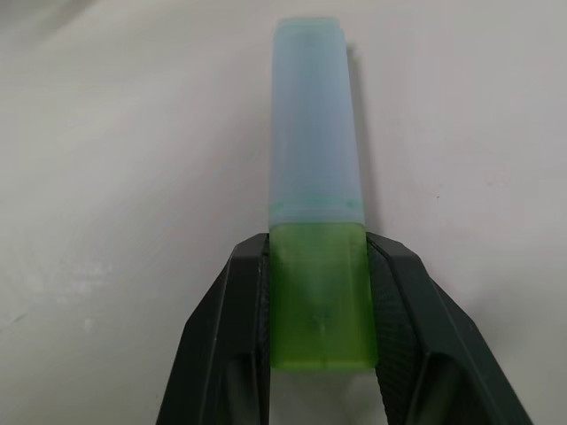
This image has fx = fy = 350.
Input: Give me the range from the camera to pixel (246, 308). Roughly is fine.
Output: Approximately 6 cm.
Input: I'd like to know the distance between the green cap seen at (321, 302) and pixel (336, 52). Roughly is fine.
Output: Approximately 8 cm.
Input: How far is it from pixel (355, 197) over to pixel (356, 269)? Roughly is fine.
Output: Approximately 2 cm.
